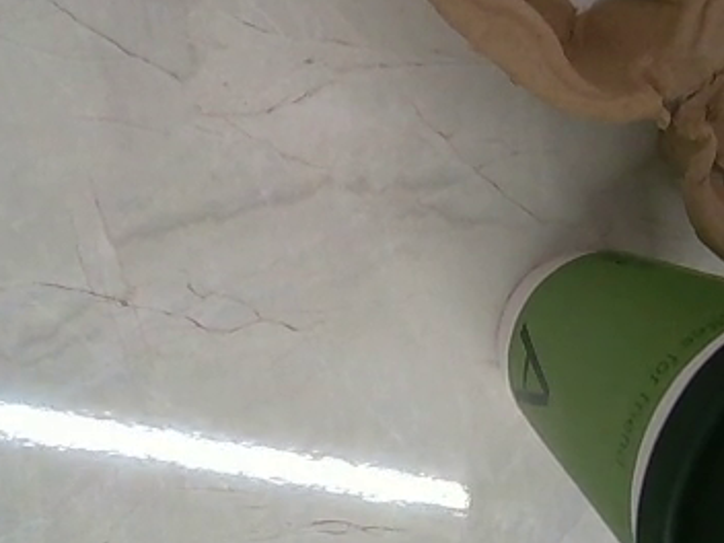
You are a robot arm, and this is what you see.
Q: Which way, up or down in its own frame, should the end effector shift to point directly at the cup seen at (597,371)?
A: down
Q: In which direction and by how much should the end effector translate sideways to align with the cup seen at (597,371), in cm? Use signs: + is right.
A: 6.0
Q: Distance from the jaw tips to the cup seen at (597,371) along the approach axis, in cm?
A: 8.9
